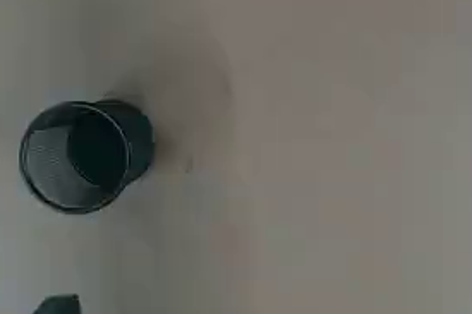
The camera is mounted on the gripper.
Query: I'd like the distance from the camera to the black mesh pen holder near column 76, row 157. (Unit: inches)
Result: ~23.9 inches
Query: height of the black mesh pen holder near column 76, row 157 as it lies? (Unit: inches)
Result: ~3.2 inches
